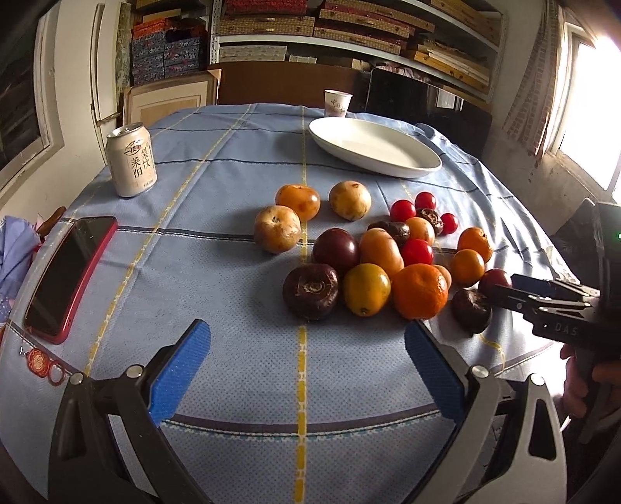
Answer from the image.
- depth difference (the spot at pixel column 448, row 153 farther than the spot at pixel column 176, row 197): 28.6 cm
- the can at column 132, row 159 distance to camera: 21.6 cm
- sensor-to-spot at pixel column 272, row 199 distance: 27.1 cm
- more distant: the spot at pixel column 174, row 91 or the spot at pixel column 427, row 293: the spot at pixel column 174, row 91
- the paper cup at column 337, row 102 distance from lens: 51.1 cm
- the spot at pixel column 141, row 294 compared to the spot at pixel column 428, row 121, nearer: the spot at pixel column 141, row 294
